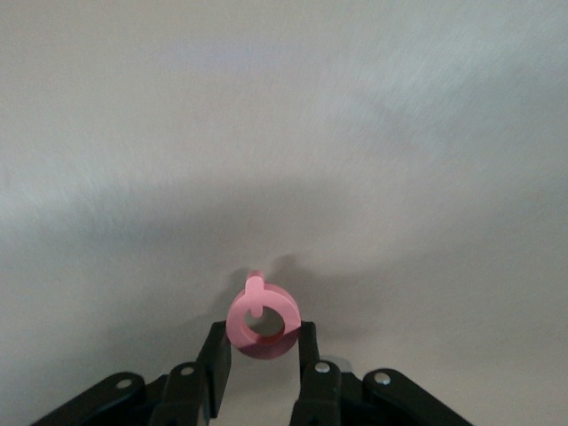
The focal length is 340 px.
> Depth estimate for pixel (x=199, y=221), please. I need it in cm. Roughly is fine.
The depth of pixel (x=199, y=221) is 17 cm.
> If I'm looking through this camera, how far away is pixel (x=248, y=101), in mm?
Pixel (x=248, y=101) appears at a camera distance of 160 mm.
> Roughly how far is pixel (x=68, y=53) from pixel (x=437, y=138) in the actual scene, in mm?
Measured in 3D, the distance from pixel (x=68, y=53) to pixel (x=437, y=138) is 178 mm.
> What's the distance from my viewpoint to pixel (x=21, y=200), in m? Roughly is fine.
Pixel (x=21, y=200) appears at a camera distance of 0.17 m.
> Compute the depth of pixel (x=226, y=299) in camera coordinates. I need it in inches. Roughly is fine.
In camera coordinates, pixel (x=226, y=299) has a depth of 7 in.
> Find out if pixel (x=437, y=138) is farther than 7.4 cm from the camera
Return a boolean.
True
